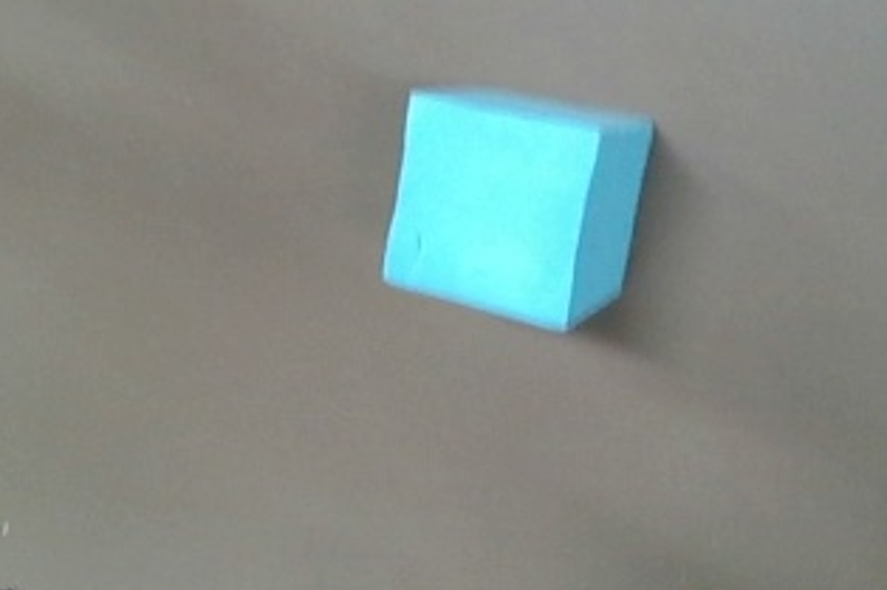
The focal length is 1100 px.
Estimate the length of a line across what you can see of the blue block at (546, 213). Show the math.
Physical size ~ 7.5 cm
Edge pixels: (400, 188), (631, 229)
Apparent size = sqrt((631 - 400)**2 + (229 - 188)**2) = 235 px
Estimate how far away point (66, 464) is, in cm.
49.0
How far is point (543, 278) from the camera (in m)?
0.315
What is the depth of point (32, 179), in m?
0.477
